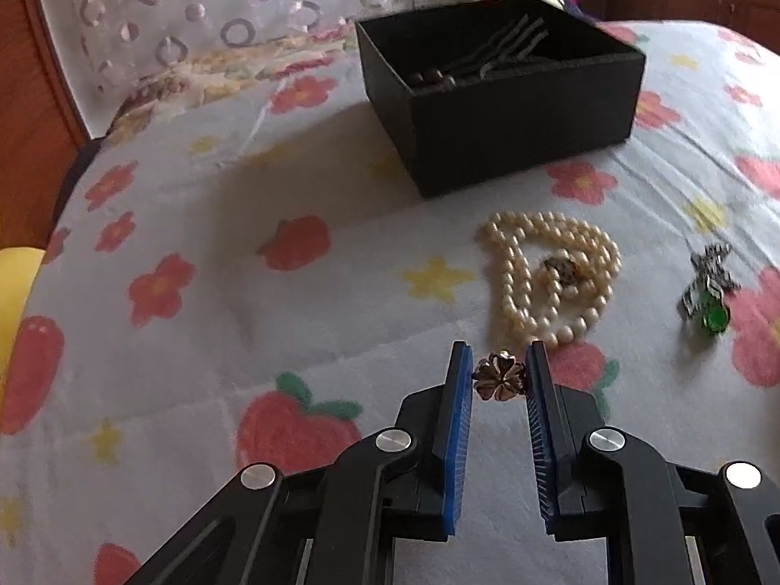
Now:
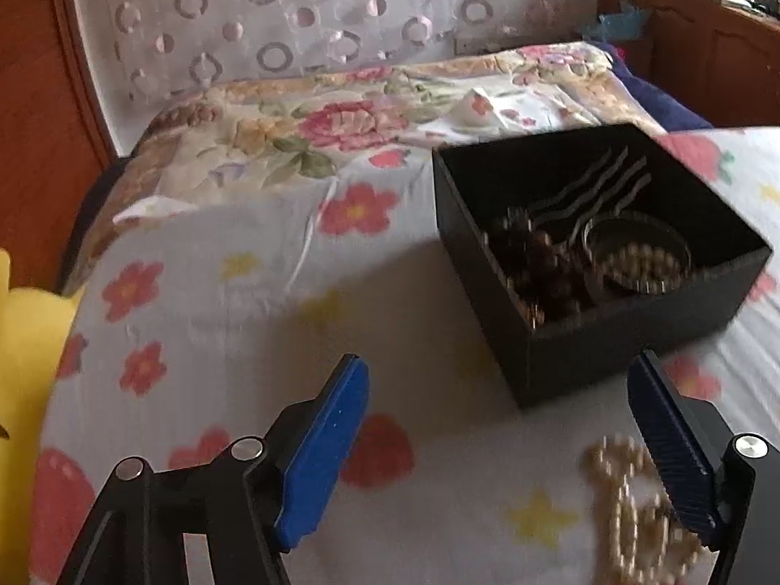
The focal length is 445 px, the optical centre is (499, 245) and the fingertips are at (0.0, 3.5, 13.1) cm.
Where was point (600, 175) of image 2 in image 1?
[504, 36]
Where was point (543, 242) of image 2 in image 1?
[448, 80]
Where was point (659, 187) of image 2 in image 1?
[555, 39]
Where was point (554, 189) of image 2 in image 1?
[465, 53]
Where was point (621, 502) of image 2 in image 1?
[512, 259]
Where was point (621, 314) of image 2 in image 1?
[489, 84]
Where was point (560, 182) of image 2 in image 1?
[471, 47]
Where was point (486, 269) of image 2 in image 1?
[390, 81]
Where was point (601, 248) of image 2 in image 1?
[494, 72]
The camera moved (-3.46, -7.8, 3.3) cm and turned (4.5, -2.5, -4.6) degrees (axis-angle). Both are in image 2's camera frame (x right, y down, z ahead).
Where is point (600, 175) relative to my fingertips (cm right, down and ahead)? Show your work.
Match in image 1: (504, 36)
Lens distortion: too large to triangulate
Depth ~ 26.4 cm
Right of the camera ~ 6.2 cm
Down from the camera ~ -4.2 cm
From the fingertips = (right, down, depth) - fingertips = (6.2, -4.2, 26.4) - (0.0, 3.5, 13.1) = (6.2, -7.7, 13.3) cm
Would the fingertips close on that exact spot? no
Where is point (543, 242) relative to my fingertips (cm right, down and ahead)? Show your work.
Match in image 1: (448, 80)
Lens distortion: too large to triangulate
Depth ~ 22.7 cm
Right of the camera = (x - centre x) * depth / focal length = (543 - 499) * 22.7 / 445 = 2.2 cm
Down from the camera = (y - centre y) * depth / focal length = (242 - 245) * 22.7 / 445 = -0.2 cm
From the fingertips = (right, down, depth) - fingertips = (2.2, -0.2, 22.7) - (0.0, 3.5, 13.1) = (2.2, -3.7, 9.6) cm
Would the fingertips close on that exact spot? no
